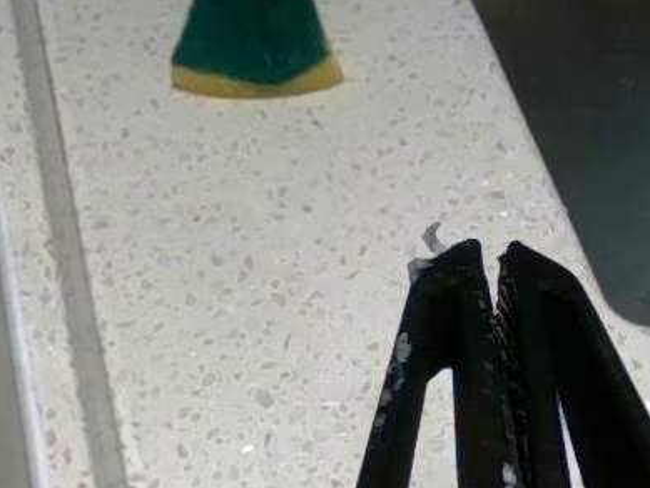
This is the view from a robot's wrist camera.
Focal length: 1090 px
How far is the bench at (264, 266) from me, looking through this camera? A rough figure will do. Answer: About 0.35 meters.
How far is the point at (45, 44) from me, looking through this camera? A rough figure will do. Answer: About 0.41 meters.
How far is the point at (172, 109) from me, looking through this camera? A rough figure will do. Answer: About 0.39 meters.
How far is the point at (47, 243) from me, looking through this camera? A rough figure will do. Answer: About 0.34 meters.
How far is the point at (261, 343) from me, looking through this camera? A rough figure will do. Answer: About 0.33 meters.
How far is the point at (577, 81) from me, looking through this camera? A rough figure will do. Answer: About 0.55 meters.
